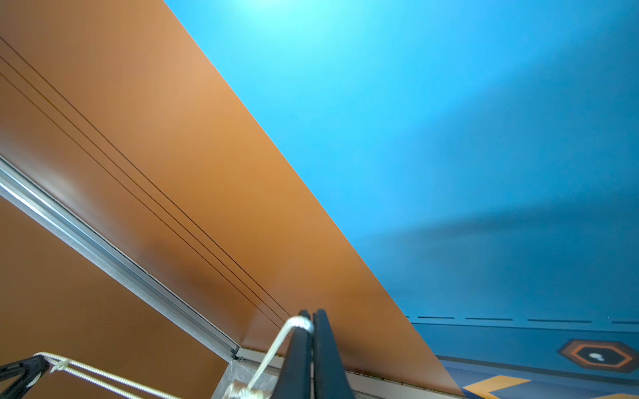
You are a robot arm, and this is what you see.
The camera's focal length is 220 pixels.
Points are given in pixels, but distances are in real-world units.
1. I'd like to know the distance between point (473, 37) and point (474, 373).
0.327 m
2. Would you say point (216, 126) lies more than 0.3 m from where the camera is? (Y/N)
N
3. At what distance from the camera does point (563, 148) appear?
0.110 m
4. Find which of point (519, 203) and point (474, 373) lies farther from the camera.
point (474, 373)
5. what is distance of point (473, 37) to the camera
0.099 m
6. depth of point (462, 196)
0.144 m
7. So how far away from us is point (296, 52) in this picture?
0.130 m
